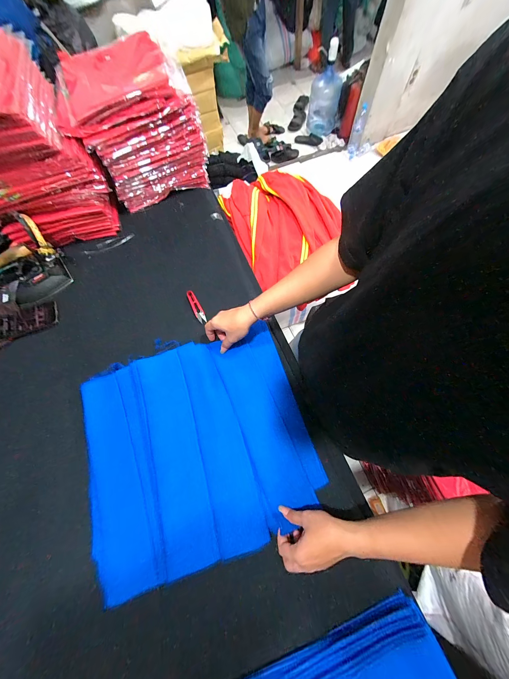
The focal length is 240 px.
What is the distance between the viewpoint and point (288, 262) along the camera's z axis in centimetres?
93.9

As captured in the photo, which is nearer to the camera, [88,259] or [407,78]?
[88,259]

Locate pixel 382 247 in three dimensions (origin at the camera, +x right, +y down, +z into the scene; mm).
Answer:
(232, -167, 427)

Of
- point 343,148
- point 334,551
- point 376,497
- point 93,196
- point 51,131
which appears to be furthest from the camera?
point 343,148

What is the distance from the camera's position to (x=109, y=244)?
73.9 cm

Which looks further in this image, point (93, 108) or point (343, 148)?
point (343, 148)

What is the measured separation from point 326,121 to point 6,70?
7.759ft

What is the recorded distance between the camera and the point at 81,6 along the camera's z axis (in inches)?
40.16

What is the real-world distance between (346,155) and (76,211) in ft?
7.205

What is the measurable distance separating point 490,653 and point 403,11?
2.603 meters

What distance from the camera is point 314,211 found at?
3.228 ft

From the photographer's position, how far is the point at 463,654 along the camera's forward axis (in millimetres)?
605

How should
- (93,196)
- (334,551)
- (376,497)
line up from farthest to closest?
(376,497) → (93,196) → (334,551)

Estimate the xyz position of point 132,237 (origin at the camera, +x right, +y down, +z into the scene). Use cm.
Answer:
(-38.6, -32.3, 74.6)

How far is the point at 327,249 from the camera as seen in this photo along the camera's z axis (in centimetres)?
44.2

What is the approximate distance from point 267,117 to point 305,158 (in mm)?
548

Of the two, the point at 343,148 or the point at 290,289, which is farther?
the point at 343,148

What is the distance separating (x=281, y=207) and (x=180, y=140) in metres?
0.471

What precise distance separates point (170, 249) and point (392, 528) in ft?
2.981

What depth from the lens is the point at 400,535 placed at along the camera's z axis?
0.346 metres

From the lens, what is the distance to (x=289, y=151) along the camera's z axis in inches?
83.01

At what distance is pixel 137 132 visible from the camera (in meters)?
0.616

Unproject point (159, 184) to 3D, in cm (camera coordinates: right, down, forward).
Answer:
(-29.6, -48.6, 73.8)
